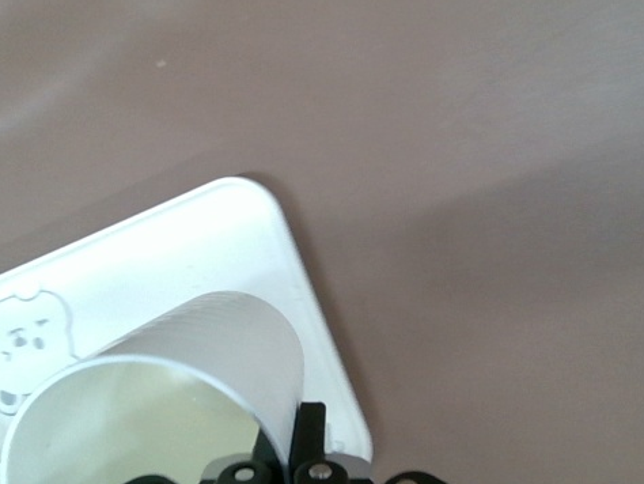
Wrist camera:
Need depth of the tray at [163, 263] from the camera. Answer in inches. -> 14.5 inches.
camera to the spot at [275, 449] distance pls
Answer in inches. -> 5.1 inches.
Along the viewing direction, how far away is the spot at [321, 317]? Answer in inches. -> 13.5 inches.
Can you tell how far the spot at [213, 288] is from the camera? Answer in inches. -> 14.2 inches.
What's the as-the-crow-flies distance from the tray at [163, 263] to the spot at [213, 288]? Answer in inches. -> 1.6 inches.
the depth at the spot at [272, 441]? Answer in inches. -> 5.1 inches.
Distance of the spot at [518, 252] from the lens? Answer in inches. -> 12.4 inches.
